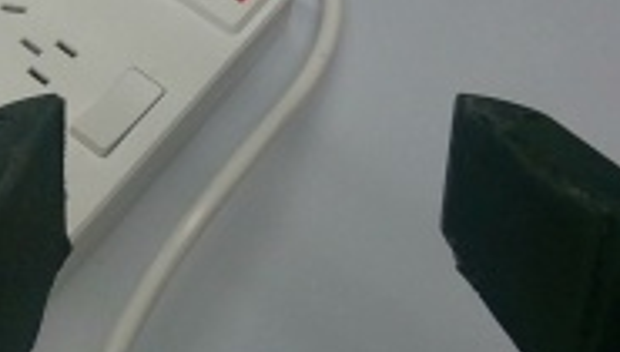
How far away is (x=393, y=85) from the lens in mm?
266

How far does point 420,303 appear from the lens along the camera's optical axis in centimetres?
23.7

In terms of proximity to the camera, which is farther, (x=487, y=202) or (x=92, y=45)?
(x=92, y=45)

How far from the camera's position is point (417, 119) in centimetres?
26.3

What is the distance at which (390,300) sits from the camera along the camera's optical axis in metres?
0.235

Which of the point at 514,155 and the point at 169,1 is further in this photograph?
the point at 169,1

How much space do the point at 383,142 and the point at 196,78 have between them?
0.070m

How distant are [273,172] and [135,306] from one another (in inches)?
2.82

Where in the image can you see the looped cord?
[286,105]

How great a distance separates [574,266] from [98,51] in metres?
0.174

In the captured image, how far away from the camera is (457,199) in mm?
103

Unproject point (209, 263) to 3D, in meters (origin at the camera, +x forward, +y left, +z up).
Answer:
(0.227, 0.032, -0.027)

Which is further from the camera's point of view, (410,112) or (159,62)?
(410,112)

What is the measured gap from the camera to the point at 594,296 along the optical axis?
8.0cm

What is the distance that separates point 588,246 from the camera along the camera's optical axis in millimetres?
79

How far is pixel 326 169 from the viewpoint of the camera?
24.8cm

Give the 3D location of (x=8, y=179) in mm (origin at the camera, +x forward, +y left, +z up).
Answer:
(75, 32, -1)

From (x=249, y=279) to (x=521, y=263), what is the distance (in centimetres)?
14.6
